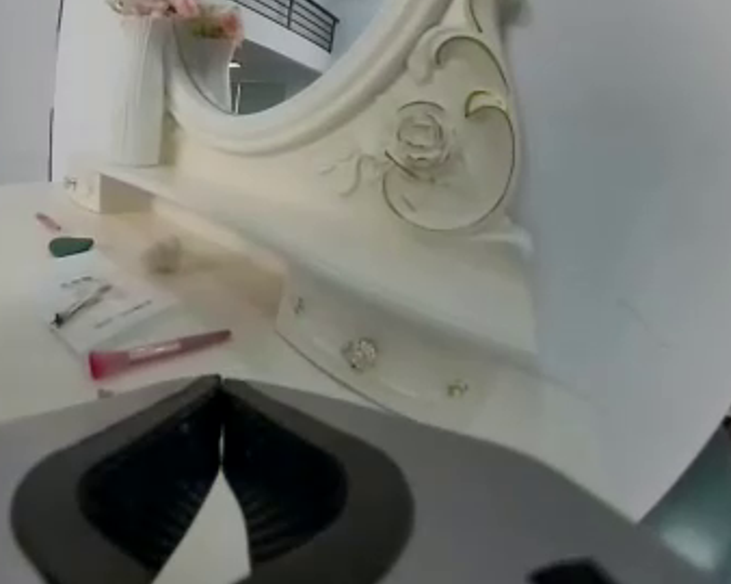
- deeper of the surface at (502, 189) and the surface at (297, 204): The surface at (297, 204).
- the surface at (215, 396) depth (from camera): 0.096 metres.
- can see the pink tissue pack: No.
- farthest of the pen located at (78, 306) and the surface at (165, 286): The surface at (165, 286).
